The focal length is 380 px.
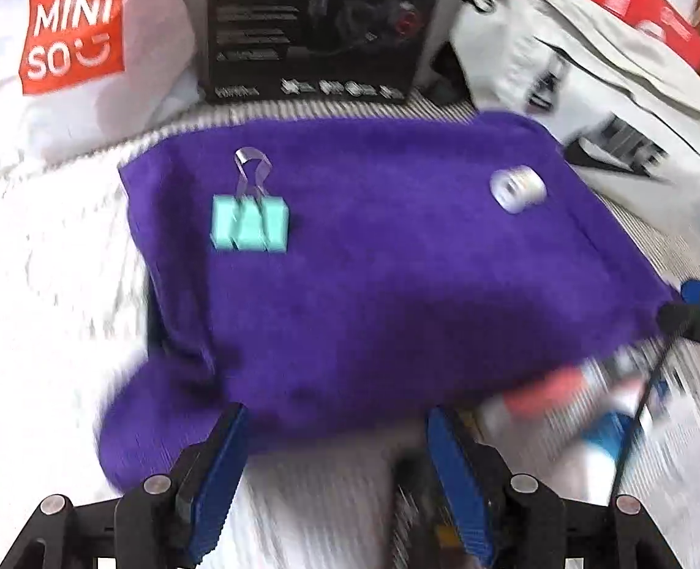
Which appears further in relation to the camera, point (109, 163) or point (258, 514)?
point (109, 163)

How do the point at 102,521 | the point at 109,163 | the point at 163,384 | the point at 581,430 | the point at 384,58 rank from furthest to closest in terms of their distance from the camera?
1. the point at 384,58
2. the point at 109,163
3. the point at 581,430
4. the point at 163,384
5. the point at 102,521

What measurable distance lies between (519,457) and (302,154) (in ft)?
0.781

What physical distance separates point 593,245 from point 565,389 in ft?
0.505

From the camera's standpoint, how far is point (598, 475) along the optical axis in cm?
12.7

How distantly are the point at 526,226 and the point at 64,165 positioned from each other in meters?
0.397

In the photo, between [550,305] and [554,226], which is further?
[554,226]

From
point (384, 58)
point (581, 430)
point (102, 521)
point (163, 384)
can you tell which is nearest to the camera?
point (102, 521)

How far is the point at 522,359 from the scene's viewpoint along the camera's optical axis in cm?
19.3

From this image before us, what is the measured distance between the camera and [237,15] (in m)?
0.258

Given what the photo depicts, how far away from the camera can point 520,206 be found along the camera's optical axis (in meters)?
0.275

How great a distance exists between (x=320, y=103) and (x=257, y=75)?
72 mm

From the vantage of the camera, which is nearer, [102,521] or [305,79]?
[102,521]

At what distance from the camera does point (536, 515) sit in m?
0.060

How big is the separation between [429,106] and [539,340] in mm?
308

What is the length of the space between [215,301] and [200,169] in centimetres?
10.2

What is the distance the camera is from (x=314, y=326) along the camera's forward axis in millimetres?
188

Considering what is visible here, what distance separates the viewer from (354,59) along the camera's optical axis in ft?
1.054

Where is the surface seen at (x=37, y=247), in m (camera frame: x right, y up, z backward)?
(-0.221, 0.032, -0.198)

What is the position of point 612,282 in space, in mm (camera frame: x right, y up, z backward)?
(211, 6, -249)

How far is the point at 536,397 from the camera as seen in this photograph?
17.3cm

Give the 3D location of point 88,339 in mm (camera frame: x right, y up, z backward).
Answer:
(-141, -27, -166)

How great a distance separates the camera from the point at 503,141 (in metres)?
0.307
